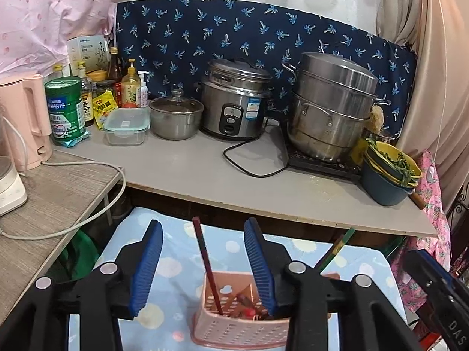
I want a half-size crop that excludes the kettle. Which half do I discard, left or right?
Left
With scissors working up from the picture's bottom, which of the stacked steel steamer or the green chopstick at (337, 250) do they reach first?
The green chopstick
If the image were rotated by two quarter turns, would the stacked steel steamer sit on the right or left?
Left
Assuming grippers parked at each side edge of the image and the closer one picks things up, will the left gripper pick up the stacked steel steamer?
No
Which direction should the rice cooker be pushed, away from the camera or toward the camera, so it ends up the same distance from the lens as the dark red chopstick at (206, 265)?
Toward the camera
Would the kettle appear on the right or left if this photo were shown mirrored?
Right
